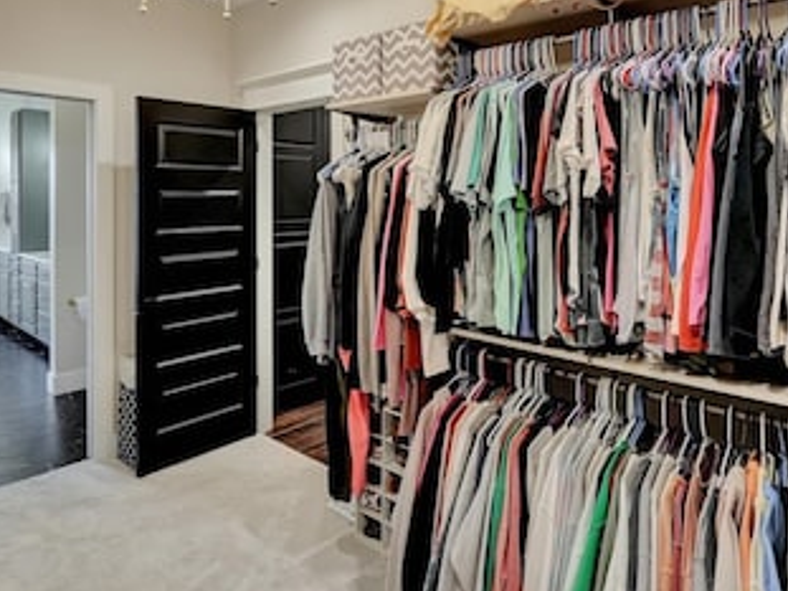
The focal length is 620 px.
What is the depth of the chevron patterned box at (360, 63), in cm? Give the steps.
Opposite edges: (356, 36), (356, 100)
Real span ≈ 25.5 cm
Apparent span = 100 - 36 = 64 px
Distance from the camera = focal length × real span / apparent span = 620 × 25.5 / 64 = 247.0 cm
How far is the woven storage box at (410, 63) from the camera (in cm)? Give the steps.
Opposite edges: (414, 22), (414, 94)
Real span ≈ 27.0 cm
Apparent span = 94 - 22 = 72 px
Distance from the camera = focal length × real span / apparent span = 620 × 27.0 / 72 = 232.5 cm
